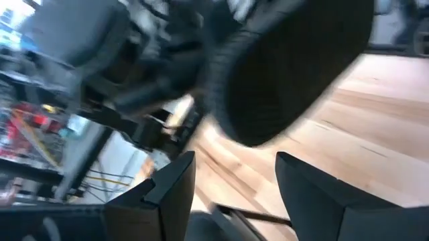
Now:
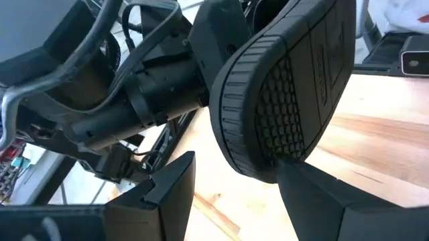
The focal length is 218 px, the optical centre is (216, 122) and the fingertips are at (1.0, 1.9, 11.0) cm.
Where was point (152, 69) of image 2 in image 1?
[175, 55]
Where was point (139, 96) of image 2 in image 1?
[164, 77]
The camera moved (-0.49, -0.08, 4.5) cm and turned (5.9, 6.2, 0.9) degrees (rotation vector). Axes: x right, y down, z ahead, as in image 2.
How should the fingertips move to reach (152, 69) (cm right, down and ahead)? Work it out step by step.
Same point in image 1: (175, 55)
Lens distortion: small
With the camera's turn undone = (175, 55) rotated by (-5.9, -6.2, -0.9) degrees = (150, 78)
Parallax in y = 78 - 69 = 9 px, too small to triangulate
Estimated depth: about 16.5 cm
Right of the camera = (x - centre x) * depth / focal length = (152 - 216) * 16.5 / 218 = -4.8 cm
Down from the camera = (y - centre y) * depth / focal length = (69 - 122) * 16.5 / 218 = -4.0 cm
From the fingertips = (right, down, depth) - fingertips = (-4.8, -4.0, 16.5) - (1.0, 1.9, 11.0) = (-5.8, -5.9, 5.5) cm
If I closed now, would that point be between the fingertips? no
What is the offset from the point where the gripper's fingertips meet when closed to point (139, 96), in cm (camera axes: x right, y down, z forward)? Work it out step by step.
Same point in image 1: (164, 77)
Lens distortion: small
With the camera's turn undone = (164, 77) rotated by (-5.9, -6.2, -0.9) degrees = (139, 100)
Parallax in y = 100 - 96 = 4 px, too small to triangulate
Estimated depth: about 16.1 cm
Right of the camera = (x - centre x) * depth / focal length = (139 - 216) * 16.1 / 218 = -5.7 cm
Down from the camera = (y - centre y) * depth / focal length = (96 - 122) * 16.1 / 218 = -1.9 cm
From the fingertips = (right, down, depth) - fingertips = (-5.7, -1.9, 16.1) - (1.0, 1.9, 11.0) = (-6.7, -3.8, 5.1) cm
If I closed now, would that point be between the fingertips? no
